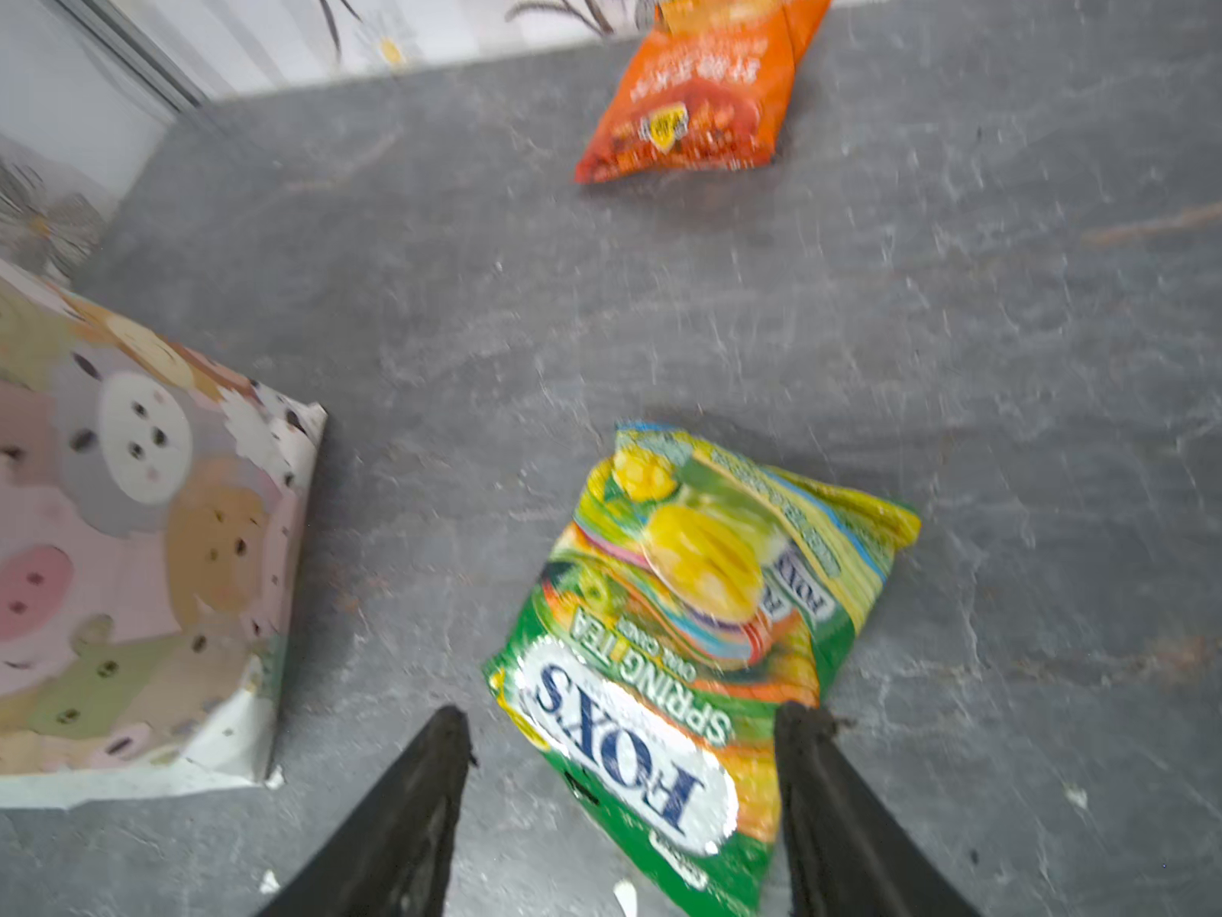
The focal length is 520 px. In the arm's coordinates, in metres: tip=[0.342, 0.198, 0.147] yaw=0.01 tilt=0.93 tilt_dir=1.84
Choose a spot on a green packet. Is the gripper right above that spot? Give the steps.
Green packet: at (715, 571)
Where the gripper would land: (699, 714)
Gap right in the image ≈ 0.010 m
Gap up in the image ≈ 0.042 m
Image right, in the arm's axes = (cos(yaw), sin(yaw)) = (cos(0.01), sin(0.01)) = (1.000, 0.010)
Image up, in the arm's axes = (-sin(yaw), cos(yaw)) = (-0.010, 1.000)
Move = gap right · image right + gap up · image up = 0.010 · (1.000, 0.010) + 0.042 · (-0.010, 1.000) = (0.010, 0.042) m
New position = tip + move = (0.342, 0.198) + (0.010, 0.042) = (0.352, 0.240) m
Distance to move = √(0.010² + 0.042²) = 0.043 m
Lined up (within 0.02 m)? 0.043 ≥ 0.02, so no
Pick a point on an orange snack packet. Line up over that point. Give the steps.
Orange snack packet: at (699, 103)
Where the gripper would land: (699, 714)
Gap right in the image ≈ 0.019 m
Gap up in the image ≈ 0.291 m
Image right, in the arm's axes = (cos(yaw), sin(yaw)) = (cos(0.01), sin(0.01)) = (1.000, 0.010)
Image up, in the arm's axes = (-sin(yaw), cos(yaw)) = (-0.010, 1.000)
Move = gap right · image right + gap up · image up = 0.019 · (1.000, 0.010) + 0.291 · (-0.010, 1.000) = (0.016, 0.291) m
New position = tip + move = (0.342, 0.198) + (0.016, 0.291) = (0.358, 0.489) m
Distance to move = √(0.016² + 0.291²) = 0.291 m
Already lined up (within 0.02 m)? 0.291 ≥ 0.02, so no
